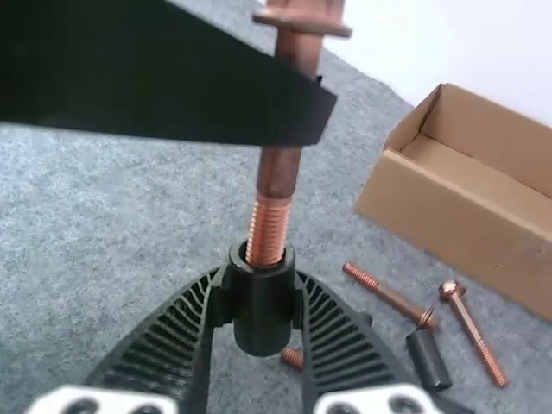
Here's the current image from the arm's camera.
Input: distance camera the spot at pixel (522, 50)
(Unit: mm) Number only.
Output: 398
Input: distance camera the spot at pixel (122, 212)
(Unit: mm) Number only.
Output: 294
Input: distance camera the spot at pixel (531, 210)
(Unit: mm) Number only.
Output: 393
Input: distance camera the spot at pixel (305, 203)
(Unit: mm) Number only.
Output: 339
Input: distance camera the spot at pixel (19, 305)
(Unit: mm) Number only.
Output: 233
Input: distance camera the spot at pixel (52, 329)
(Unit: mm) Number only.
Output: 228
